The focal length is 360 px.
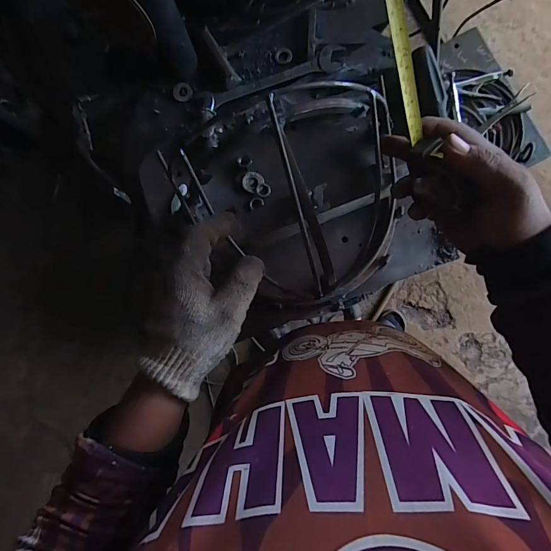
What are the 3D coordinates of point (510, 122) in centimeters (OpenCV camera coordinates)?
(48.6, -31.7, 75.0)

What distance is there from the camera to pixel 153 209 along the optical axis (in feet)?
1.54

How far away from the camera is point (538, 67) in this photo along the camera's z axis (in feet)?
4.39

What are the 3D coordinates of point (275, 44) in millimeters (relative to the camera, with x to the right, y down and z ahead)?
(0, -326, 510)

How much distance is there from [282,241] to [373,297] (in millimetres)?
916

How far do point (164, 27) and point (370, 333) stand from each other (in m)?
0.41

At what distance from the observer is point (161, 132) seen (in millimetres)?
506

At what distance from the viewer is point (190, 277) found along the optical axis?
0.29 meters

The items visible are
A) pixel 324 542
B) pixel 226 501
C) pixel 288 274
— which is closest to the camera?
pixel 324 542

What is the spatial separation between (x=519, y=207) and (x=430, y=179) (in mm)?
68

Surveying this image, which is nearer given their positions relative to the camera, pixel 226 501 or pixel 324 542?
pixel 324 542

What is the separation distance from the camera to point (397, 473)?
7.50 inches

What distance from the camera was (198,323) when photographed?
286 millimetres

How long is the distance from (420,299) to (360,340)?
1045mm

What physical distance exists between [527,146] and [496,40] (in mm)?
986

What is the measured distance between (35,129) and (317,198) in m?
1.33

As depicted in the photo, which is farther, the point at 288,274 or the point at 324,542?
the point at 288,274

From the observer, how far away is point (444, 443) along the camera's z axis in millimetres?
205

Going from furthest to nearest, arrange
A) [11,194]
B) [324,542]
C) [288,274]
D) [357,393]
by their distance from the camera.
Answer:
[11,194]
[288,274]
[357,393]
[324,542]

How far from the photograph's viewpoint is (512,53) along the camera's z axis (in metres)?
1.35

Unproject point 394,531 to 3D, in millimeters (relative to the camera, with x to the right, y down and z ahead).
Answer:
(54, 117, 165)

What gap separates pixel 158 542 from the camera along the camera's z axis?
0.18 metres

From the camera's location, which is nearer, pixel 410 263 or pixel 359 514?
pixel 359 514
